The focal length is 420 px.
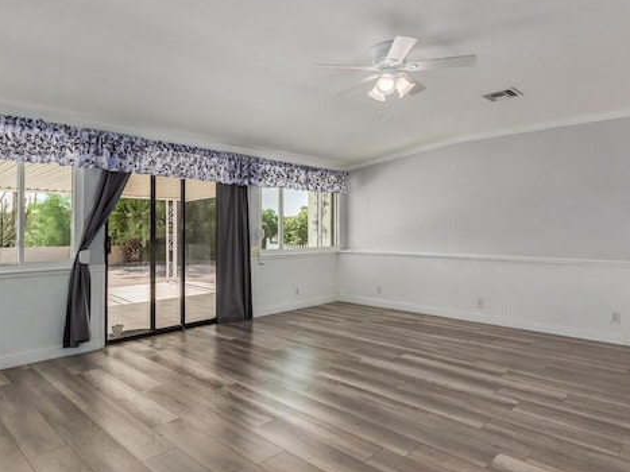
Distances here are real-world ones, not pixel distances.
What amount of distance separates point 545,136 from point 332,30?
141 inches

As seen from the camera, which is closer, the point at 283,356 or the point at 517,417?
the point at 517,417

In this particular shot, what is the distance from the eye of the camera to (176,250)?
5208 mm

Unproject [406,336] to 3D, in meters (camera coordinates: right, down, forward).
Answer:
(1.06, 1.16, 4.94)

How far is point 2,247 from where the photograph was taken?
3.81m

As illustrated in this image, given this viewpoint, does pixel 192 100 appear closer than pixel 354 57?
No

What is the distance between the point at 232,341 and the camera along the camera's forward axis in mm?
4681

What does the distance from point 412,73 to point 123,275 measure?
12.4 ft

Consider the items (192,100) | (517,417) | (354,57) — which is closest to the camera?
(517,417)

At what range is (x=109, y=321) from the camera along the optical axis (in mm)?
4717

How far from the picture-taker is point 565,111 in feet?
15.9

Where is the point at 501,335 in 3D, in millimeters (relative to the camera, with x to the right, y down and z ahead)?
(2175, 1159, 5037)

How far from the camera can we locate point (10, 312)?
12.4 ft

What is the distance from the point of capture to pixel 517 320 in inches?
212

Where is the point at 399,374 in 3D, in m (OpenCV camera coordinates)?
(0.73, 1.19, 3.68)

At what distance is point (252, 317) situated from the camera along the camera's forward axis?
5860 mm

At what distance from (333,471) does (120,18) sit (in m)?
3.06

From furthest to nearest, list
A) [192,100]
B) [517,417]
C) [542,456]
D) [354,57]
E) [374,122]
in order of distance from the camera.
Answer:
[374,122] > [192,100] > [354,57] > [517,417] > [542,456]

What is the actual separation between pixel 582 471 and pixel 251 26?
11.0ft

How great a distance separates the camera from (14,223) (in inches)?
153

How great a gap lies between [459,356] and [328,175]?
370cm

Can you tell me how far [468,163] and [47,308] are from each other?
215 inches

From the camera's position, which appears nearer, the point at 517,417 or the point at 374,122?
the point at 517,417
